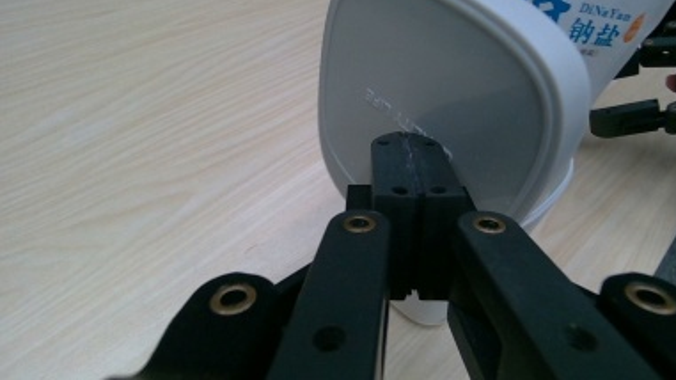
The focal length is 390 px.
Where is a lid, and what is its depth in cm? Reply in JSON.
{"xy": [453, 66], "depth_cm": 9.9}
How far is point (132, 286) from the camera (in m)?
0.207
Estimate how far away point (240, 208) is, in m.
0.247
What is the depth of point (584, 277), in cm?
24.3
